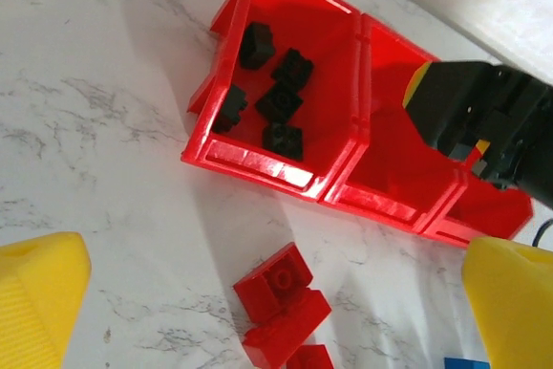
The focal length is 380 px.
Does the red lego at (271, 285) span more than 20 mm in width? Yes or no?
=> yes
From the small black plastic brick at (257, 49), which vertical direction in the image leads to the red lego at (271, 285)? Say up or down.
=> down
